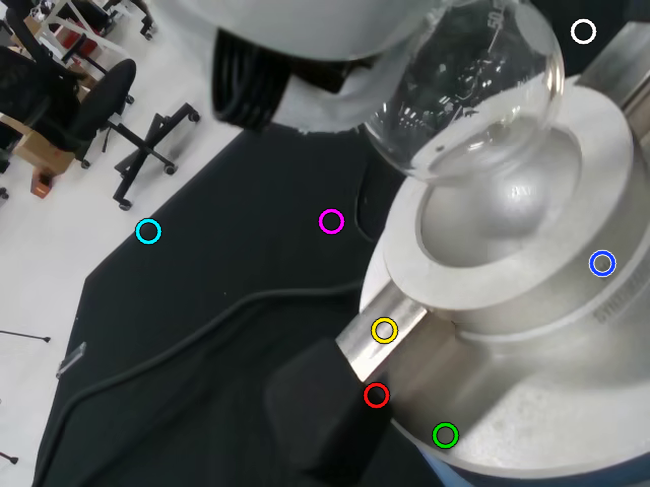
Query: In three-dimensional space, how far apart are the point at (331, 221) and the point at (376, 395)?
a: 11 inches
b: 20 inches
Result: a
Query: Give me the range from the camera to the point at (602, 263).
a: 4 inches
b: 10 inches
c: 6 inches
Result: c
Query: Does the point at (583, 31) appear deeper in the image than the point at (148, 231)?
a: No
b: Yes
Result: a
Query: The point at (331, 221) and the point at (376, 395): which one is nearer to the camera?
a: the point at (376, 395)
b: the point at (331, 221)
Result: a
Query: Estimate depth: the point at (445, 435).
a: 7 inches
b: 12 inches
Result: a
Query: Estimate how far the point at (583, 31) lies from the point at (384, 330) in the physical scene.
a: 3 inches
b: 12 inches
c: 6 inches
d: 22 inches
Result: b
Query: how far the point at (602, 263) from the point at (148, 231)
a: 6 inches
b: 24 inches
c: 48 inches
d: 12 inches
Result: b
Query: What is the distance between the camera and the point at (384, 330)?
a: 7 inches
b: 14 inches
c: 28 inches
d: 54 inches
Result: a
